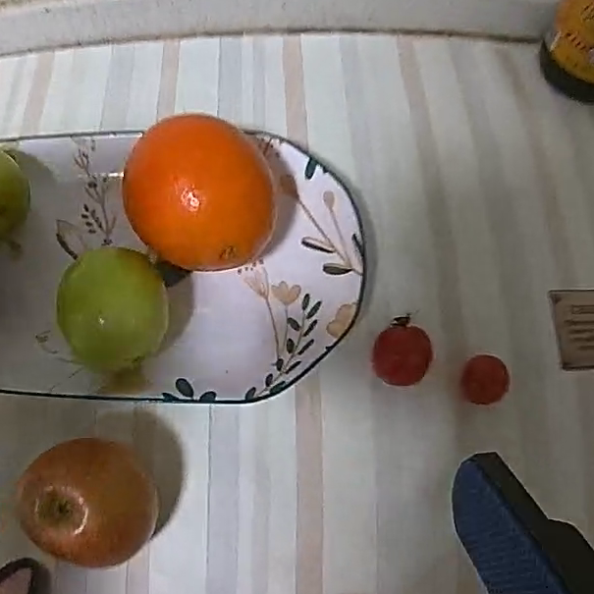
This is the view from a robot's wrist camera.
Is the large orange @ <199, 193>'s pixel column index in the image lower than the reddish apple @ <86, 503>'s? Answer: no
The green apple @ <114, 309> never gets reached by a sideways scan starting at the image centre if the scan goes which way, right or left? Answer: right
Suppose a haze effect is added that grows stronger toward the bottom of the picture; which of the large orange @ <199, 193> or the green apple @ <114, 309> looks hazier? Answer: the green apple
If one person said the reddish apple @ <86, 503> is left of the large orange @ <199, 193> and another said the large orange @ <199, 193> is left of the reddish apple @ <86, 503>, which claim would be wrong, the first claim or the second claim? Answer: the second claim
Suppose the image is rotated 180 degrees. Which of the reddish apple @ <86, 503> or the large orange @ <199, 193> would end up nearer the top edge? Answer: the reddish apple
